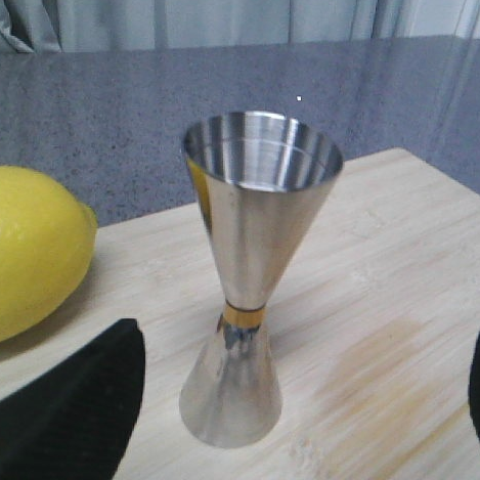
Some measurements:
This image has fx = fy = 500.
Looking across the image horizontally, which side of the gripper fingers is the lemon on?
left
Hey, is the jigger off to the right of your fingertips?
No.
